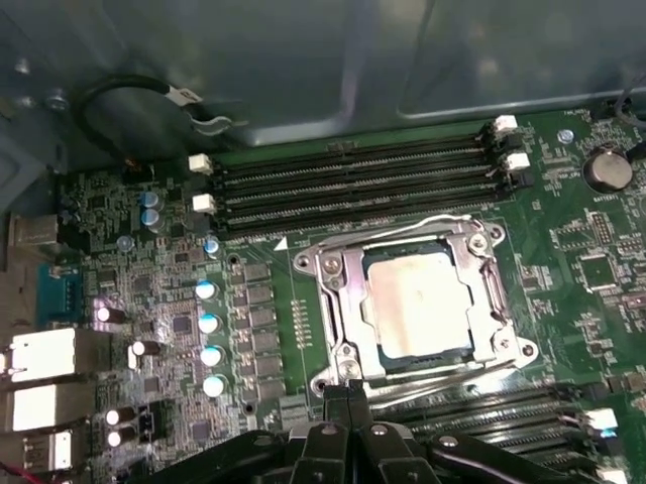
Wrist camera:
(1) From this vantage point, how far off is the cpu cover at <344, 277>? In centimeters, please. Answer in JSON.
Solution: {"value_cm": 18.2}
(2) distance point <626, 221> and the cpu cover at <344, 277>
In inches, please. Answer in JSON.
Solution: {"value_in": 5.7}
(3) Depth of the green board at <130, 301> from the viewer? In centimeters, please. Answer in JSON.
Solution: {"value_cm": 18.2}
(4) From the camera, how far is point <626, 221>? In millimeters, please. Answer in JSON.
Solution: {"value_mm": 198}
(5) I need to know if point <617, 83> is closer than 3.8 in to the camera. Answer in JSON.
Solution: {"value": false}
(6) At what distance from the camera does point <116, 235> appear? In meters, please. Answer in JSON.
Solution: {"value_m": 0.190}
